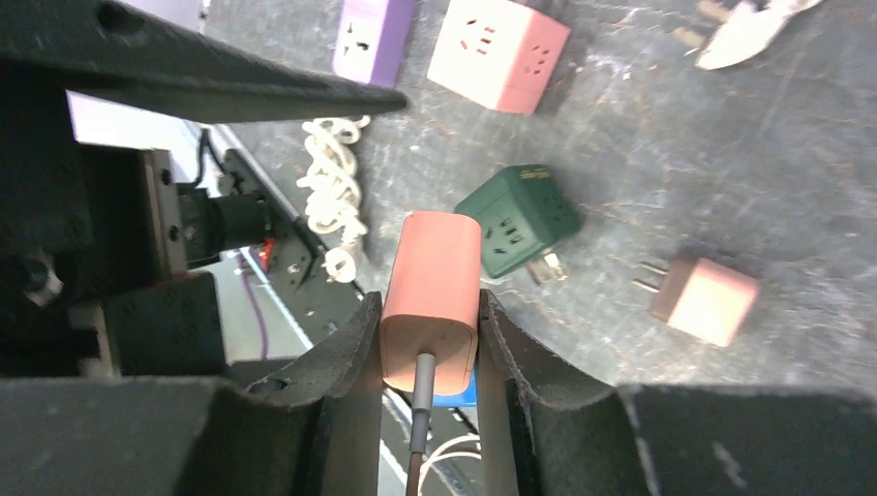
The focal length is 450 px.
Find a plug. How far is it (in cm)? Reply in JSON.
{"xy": [501, 41], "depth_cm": 26.1}
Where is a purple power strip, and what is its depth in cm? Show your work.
Location: (363, 51)
Edges: (338, 32), (404, 44)
Size in pixels = sqrt((404 - 338)^2 + (44 - 32)^2) = 67 px
Real size: about 5.7 cm
Distance from the camera = focal length * real size / size in pixels = 450 * 5.7 / 67 = 38.3 cm
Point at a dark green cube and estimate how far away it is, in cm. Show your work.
Location: (521, 211)
Edges: (492, 178), (539, 253)
Size in pixels = sqrt((539 - 492)^2 + (253 - 178)^2) = 89 px
Real size: about 5.6 cm
Distance from the camera = focal length * real size / size in pixels = 450 * 5.6 / 89 = 28.3 cm
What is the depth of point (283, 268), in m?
0.535
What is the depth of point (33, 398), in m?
0.034
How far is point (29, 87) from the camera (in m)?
0.104
